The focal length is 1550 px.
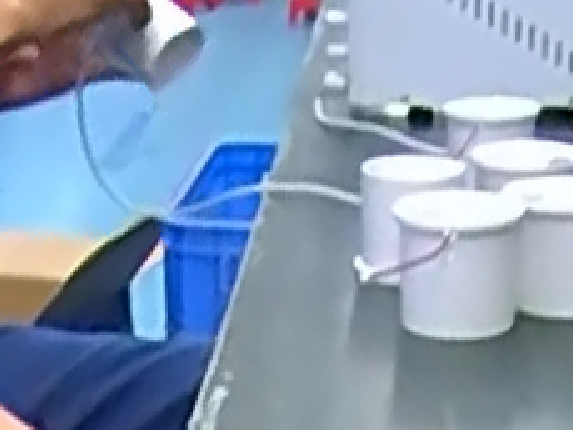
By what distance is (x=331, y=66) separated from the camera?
113.3 cm

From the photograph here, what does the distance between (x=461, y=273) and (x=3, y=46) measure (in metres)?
0.322

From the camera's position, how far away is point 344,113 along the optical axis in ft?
3.765

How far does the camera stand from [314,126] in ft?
3.694

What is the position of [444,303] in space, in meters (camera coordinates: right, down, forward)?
(0.068, 0.038, 0.663)

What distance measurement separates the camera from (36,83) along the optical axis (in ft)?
3.423

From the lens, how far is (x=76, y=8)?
90.6 centimetres

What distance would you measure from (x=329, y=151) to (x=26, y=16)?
0.303 m

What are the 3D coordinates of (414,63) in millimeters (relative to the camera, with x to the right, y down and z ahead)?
(94, -111, 1137)

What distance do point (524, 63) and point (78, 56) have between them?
1.085 ft

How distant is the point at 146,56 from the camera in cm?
96.4

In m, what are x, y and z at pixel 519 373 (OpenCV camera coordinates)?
(0.094, 0.064, 0.619)

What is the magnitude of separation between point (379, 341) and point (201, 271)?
0.871 meters

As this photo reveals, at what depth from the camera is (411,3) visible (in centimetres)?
112.6

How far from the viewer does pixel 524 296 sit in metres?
0.693

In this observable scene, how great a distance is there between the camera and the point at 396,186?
28.15 inches

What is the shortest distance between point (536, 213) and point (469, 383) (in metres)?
0.085

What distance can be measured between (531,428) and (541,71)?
607 mm
